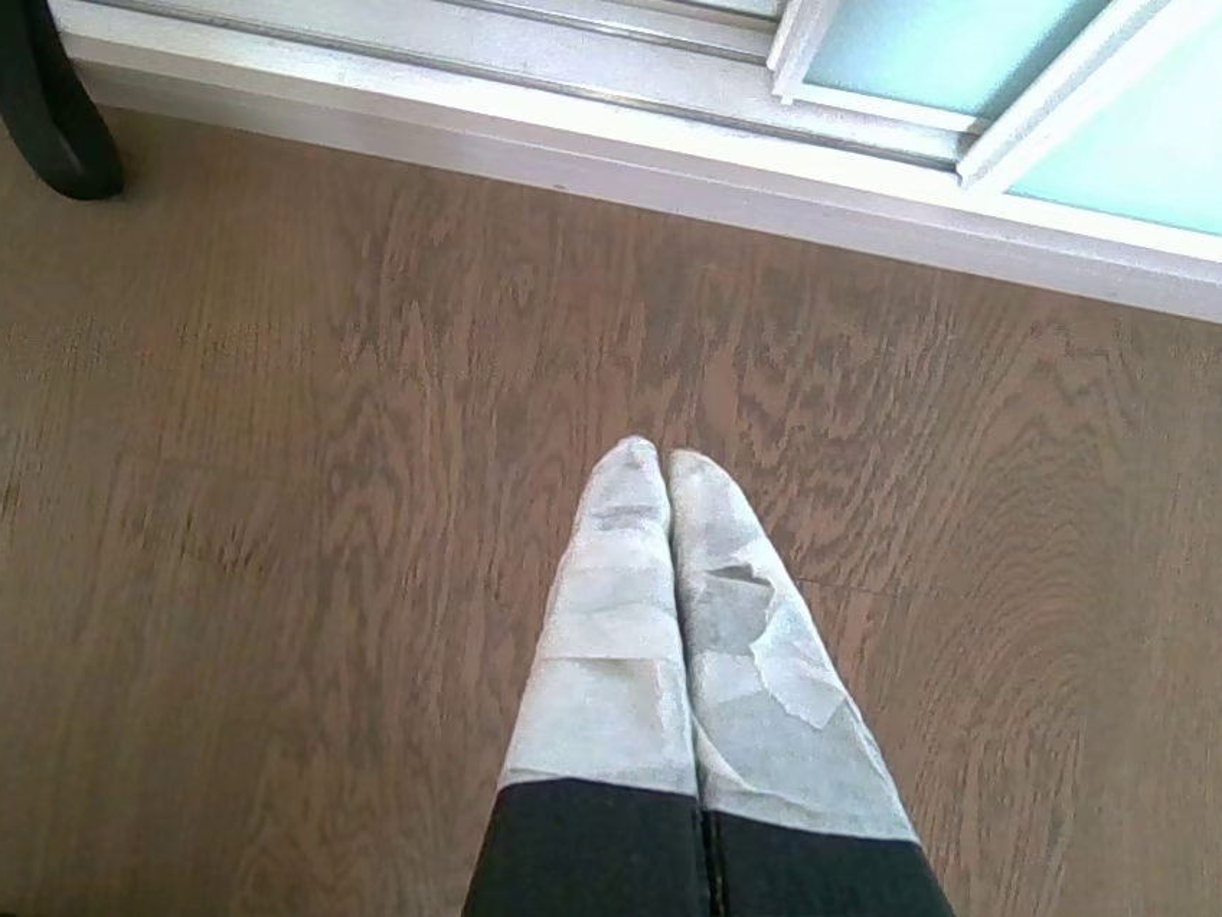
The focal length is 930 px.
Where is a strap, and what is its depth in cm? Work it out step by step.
Location: (41, 98)
Edge pixels: (1, 115), (77, 78)
Span in the image = sqrt((77 - 1)^2 + (115 - 78)^2) = 85 px
Real span: about 5.0 cm
Depth = focal length * real span / span in the image = 930 * 5.0 / 85 = 54.7 cm
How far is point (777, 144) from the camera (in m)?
0.559
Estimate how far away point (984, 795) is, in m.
0.627
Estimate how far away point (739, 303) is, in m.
0.628
